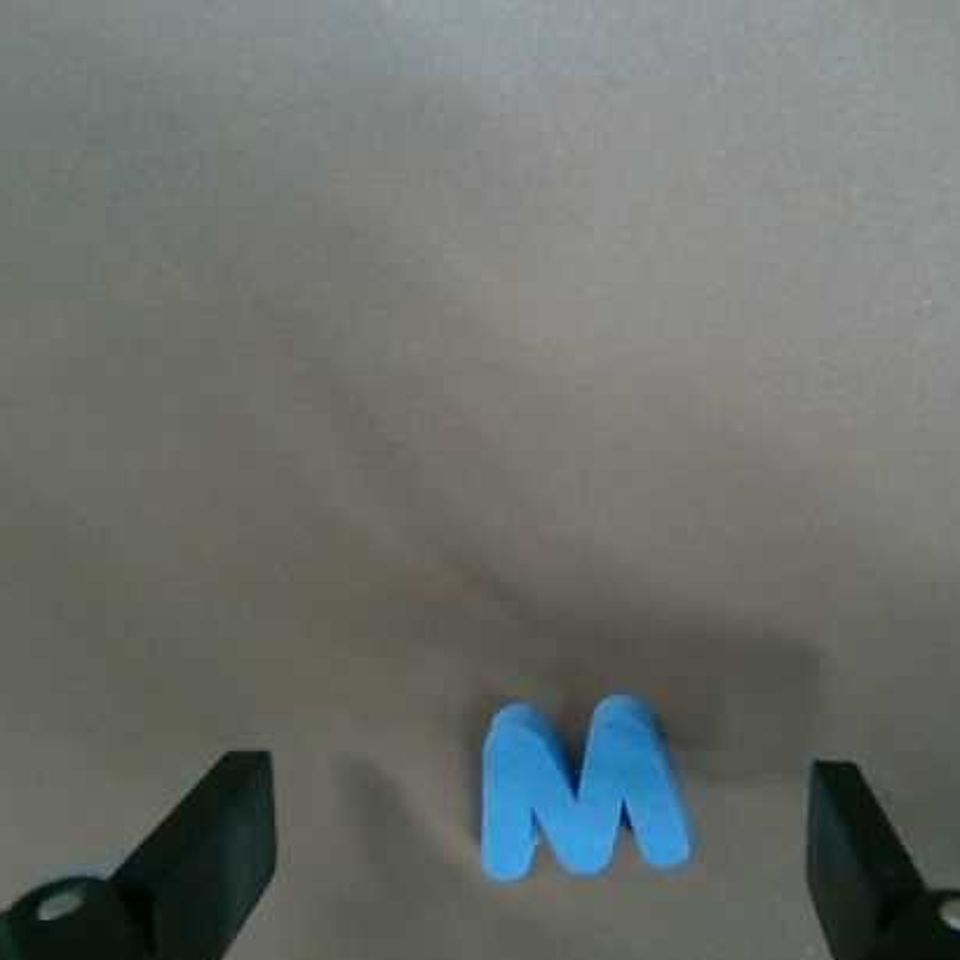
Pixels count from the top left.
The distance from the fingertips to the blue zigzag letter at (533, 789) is 4 millimeters.
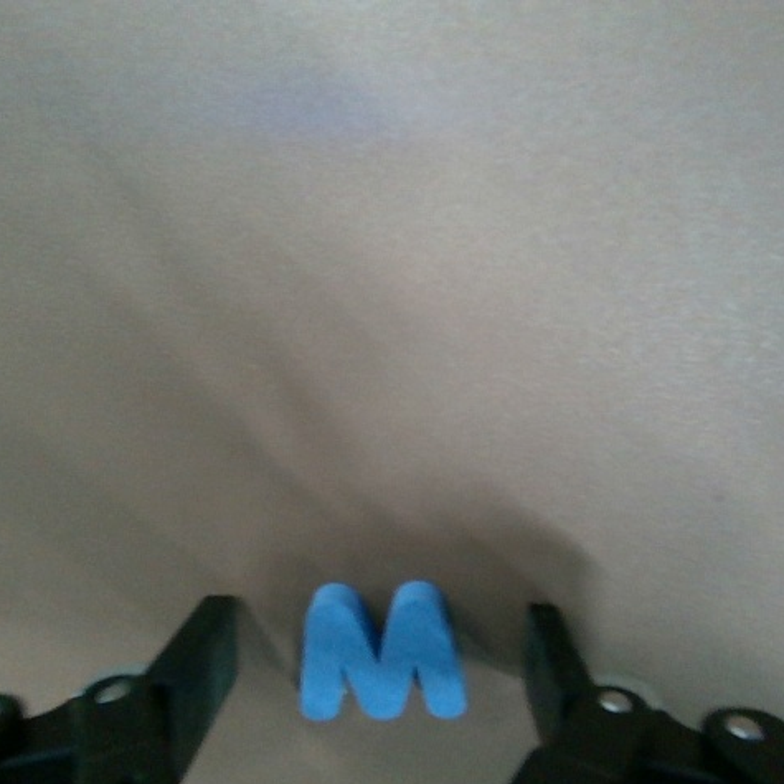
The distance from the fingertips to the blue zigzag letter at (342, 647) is 24 millimeters.
